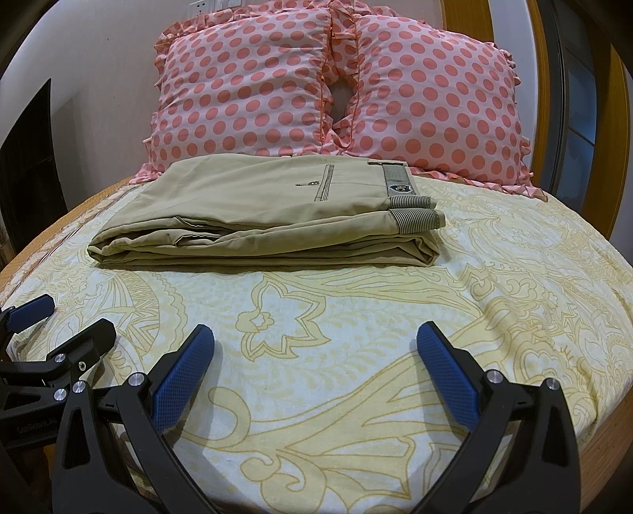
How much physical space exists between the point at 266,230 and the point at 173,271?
8.1cm

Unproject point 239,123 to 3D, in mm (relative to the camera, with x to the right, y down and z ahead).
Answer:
(-144, -255, 401)

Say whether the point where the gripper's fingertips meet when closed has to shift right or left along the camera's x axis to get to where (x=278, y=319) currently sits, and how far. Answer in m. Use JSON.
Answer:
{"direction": "left", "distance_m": 0.021}

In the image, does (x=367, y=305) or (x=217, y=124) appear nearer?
(x=367, y=305)

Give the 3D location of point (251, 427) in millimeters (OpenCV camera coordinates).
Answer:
(-25, 67, 77)

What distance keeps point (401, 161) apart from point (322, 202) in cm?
18.7

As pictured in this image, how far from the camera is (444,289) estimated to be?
139 mm

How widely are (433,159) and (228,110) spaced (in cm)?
39.7

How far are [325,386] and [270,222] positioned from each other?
11.0 cm

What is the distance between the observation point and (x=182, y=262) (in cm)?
16.6

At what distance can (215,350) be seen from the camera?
10.8cm

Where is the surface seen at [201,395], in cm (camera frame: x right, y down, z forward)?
(-5.0, 6.1, 8.6)

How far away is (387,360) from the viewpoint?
0.339 feet

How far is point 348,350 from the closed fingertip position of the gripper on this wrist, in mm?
26

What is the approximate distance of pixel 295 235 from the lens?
6.03 inches

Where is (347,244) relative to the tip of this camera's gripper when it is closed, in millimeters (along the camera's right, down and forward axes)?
(21, -45, 35)

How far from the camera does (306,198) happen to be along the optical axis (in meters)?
0.208

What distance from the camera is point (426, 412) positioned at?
7.9 centimetres

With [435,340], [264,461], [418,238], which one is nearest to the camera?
[264,461]

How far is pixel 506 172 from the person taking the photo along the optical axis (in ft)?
1.124

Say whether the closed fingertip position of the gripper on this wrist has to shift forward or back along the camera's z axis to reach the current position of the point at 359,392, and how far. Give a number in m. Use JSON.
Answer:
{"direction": "back", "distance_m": 0.039}

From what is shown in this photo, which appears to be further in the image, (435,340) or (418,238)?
(418,238)

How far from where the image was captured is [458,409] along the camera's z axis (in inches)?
2.43

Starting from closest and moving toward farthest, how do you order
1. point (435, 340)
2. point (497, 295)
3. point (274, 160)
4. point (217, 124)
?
point (435, 340) < point (497, 295) < point (274, 160) < point (217, 124)

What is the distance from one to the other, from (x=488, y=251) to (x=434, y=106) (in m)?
0.307

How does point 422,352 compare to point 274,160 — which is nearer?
point 422,352

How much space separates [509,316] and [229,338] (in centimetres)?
15.6
